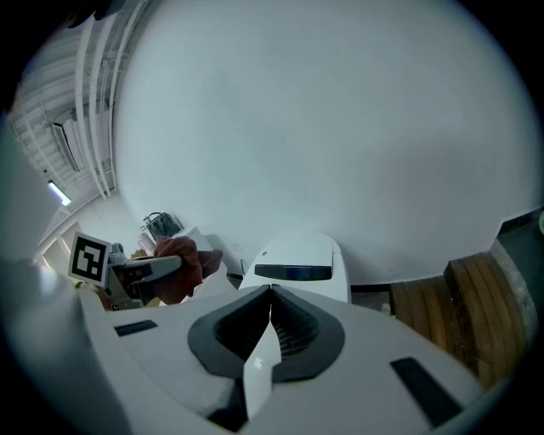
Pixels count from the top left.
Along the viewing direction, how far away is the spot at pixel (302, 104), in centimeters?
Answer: 31.3
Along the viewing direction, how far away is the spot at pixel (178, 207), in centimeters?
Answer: 90.2
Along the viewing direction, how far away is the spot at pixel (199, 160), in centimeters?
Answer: 57.8
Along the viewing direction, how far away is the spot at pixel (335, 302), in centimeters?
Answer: 7.2
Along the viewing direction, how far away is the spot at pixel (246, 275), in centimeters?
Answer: 50.2
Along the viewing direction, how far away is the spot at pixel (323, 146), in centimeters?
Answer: 36.3
